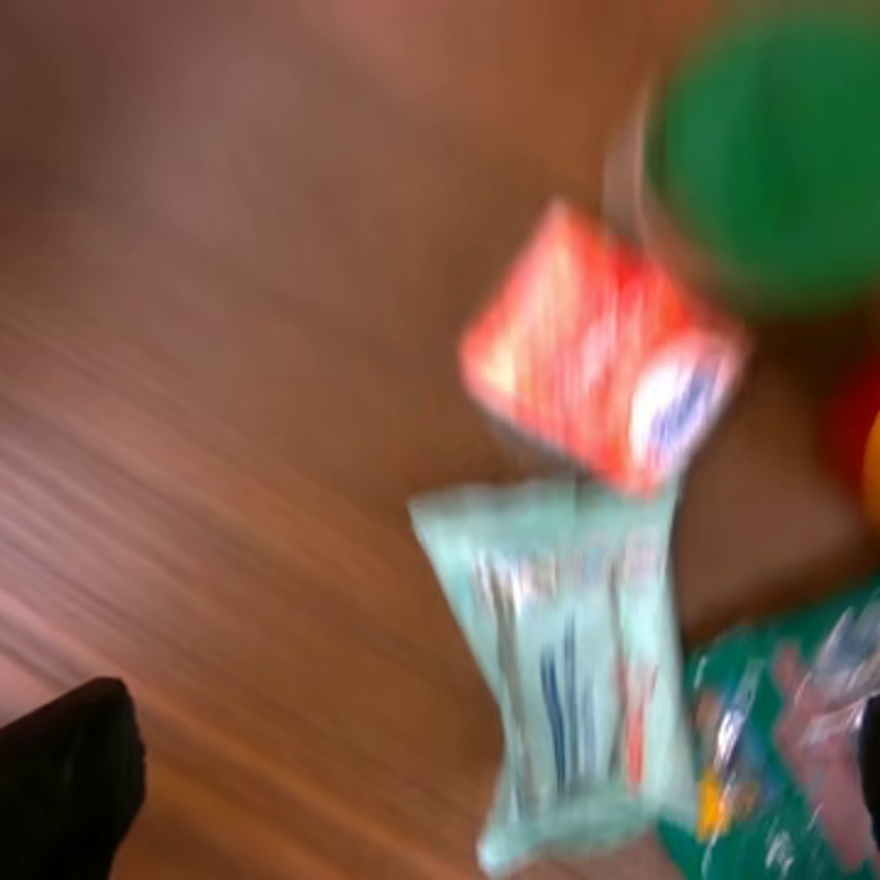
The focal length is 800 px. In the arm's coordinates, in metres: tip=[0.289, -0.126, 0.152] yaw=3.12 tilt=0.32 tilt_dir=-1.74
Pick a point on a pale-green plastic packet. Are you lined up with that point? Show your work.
Pale-green plastic packet: at (546, 551)
Going straight down, the gripper lands at: (484, 472)
Offset right in the picture ≈ 0.017 m
Offset up in the picture ≈ -0.019 m
Picture right, in the arm's axes = (cos(yaw), sin(yaw)) = (cos(3.12), sin(3.12)) = (-1.000, 0.022)
Picture up, in the arm's axes = (-sin(yaw), cos(yaw)) = (-0.022, -1.000)
Move = offset right * picture right + offset up * picture up = 0.017 * (-1.000, 0.022) + (-0.019) * (-0.022, -1.000) = (-0.017, 0.019) m
Target = tip + move = (0.289, -0.126) + (-0.017, 0.019) = (0.272, -0.107) m
Length of the move = sqrt((-0.017)^2 + 0.019^2) = 0.025 m
Lined up (within 0.02 m)? 0.025 >= 0.02, so no
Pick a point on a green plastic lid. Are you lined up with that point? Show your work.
Green plastic lid: at (800, 157)
Going straight down, the gripper lands at: (484, 472)
Offset right in the picture ≈ 0.065 m
Offset up in the picture ≈ 0.083 m
Picture right, in the arm's axes = (cos(yaw), sin(yaw)) = (cos(3.12), sin(3.12)) = (-1.000, 0.022)
Picture up, in the arm's axes = (-sin(yaw), cos(yaw)) = (-0.022, -1.000)
Move = offset right * picture right + offset up * picture up = 0.065 * (-1.000, 0.022) + 0.083 * (-0.022, -1.000) = (-0.067, -0.082) m
Target = tip + move = (0.289, -0.126) + (-0.067, -0.082) = (0.222, -0.208) m
Length of the move = sqrt((-0.067)^2 + (-0.082)^2) = 0.106 m
Lined up (within 0.02 m)? 0.106 >= 0.02, so no
